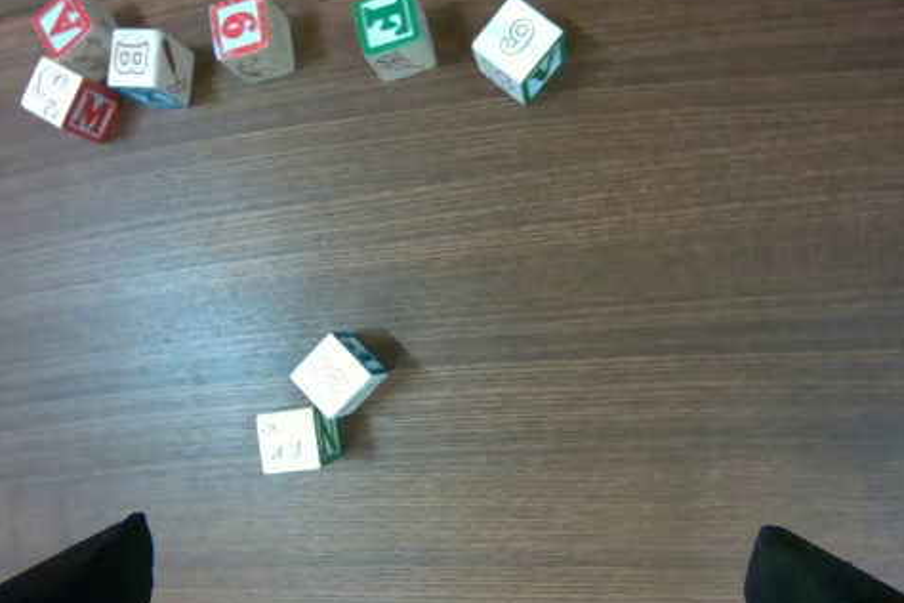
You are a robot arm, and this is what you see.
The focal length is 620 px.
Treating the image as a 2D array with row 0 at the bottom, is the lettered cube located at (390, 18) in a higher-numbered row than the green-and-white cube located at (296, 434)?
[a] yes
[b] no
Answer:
a
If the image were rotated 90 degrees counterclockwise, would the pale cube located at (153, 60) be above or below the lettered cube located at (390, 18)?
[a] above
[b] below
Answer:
b
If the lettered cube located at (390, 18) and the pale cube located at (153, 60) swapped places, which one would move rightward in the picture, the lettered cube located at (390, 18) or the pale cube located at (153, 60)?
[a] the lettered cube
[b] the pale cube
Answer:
b
